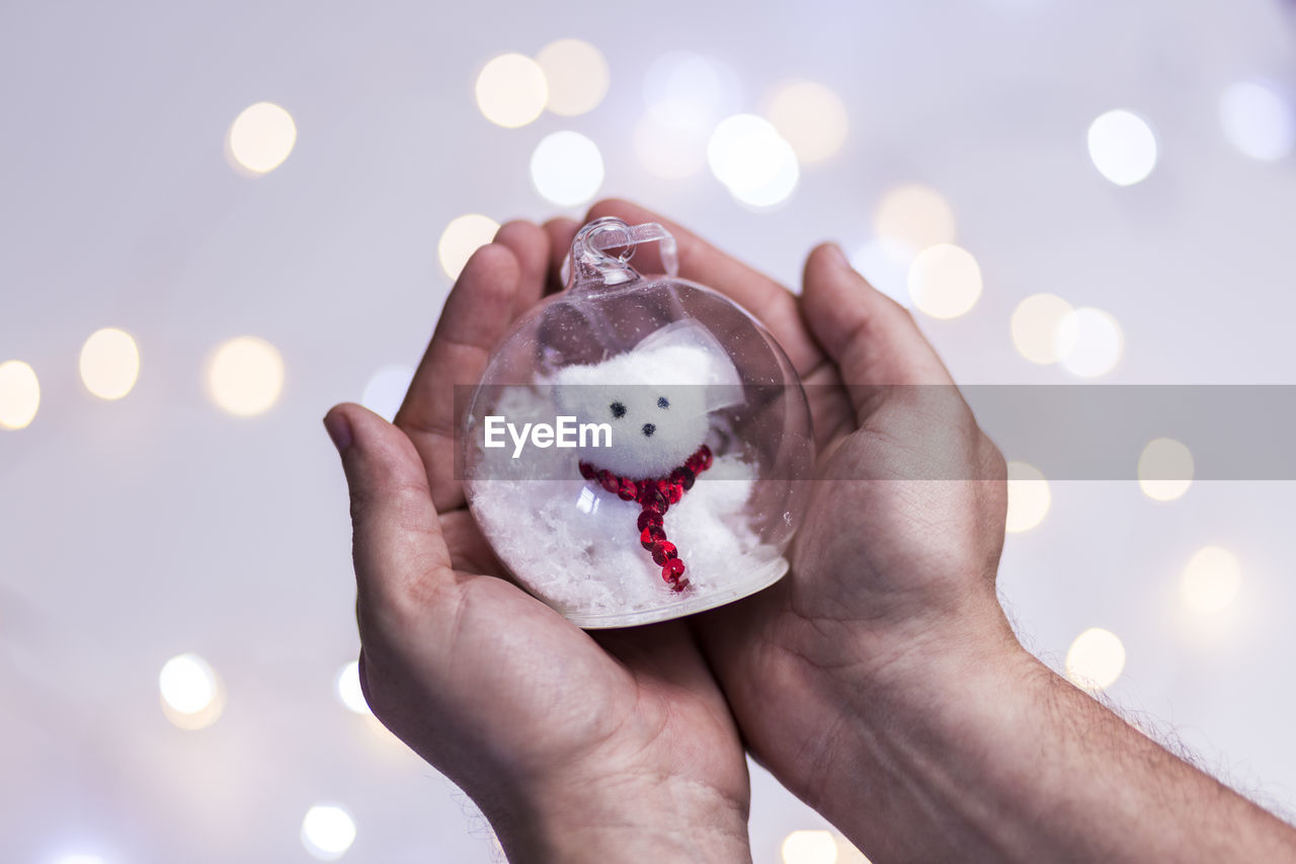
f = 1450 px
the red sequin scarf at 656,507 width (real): 2.9cm
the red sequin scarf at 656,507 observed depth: 33.5cm
